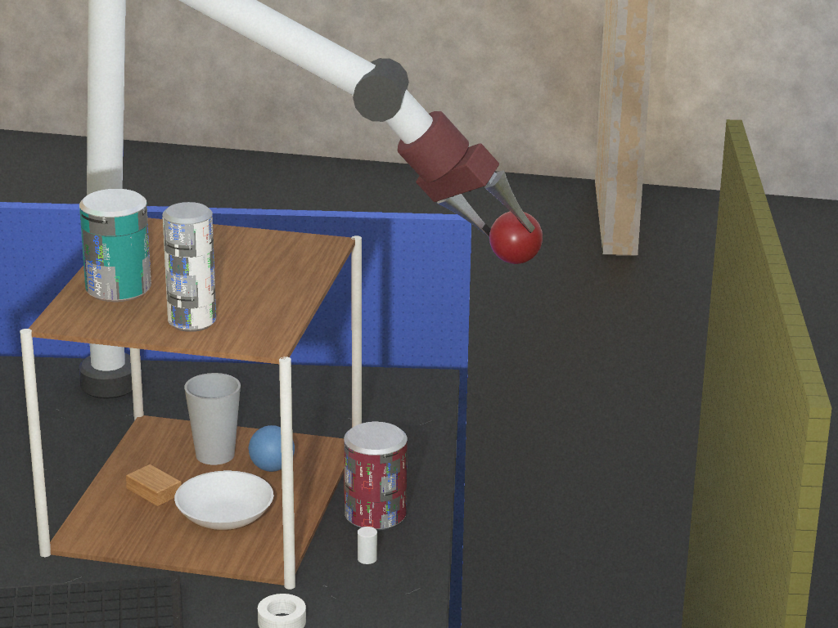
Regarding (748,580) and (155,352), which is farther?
(155,352)

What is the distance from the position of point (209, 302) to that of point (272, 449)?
317mm

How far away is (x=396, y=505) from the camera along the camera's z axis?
226.6 cm

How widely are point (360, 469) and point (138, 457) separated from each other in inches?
12.93

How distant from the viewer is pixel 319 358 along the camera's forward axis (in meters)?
2.82

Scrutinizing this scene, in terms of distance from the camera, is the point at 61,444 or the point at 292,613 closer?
the point at 292,613

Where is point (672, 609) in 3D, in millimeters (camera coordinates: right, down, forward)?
(433, 505, 3291)

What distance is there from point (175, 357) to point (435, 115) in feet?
2.25

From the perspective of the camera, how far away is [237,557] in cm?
220.8

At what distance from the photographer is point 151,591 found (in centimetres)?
212.6

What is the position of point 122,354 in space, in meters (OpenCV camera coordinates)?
(-0.393, 0.054, 2.555)

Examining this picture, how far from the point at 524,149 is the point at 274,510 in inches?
111.83

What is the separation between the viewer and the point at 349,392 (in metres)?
2.58

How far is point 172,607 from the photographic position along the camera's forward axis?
2098 millimetres

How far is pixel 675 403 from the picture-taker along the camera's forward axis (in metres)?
3.94

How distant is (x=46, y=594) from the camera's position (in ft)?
6.96

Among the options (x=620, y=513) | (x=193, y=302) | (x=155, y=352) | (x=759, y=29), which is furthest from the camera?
(x=759, y=29)
